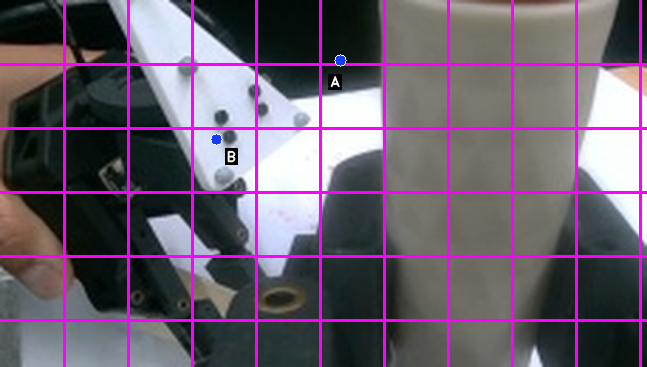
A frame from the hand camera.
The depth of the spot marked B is 0.201 metres.
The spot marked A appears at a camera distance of 1.253 metres.
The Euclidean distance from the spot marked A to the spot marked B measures 1.081 metres.
